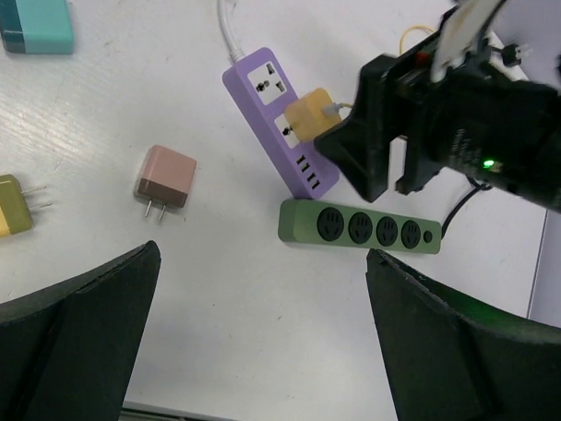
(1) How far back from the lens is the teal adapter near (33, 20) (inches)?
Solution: 10.0in
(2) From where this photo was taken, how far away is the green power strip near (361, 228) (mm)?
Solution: 417mm
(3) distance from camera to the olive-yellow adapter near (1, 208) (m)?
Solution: 0.242m
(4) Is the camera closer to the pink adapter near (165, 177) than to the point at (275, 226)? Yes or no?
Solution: Yes
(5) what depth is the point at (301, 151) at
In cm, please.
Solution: 37.4cm
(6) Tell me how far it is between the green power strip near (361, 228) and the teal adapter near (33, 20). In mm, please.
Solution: 351mm
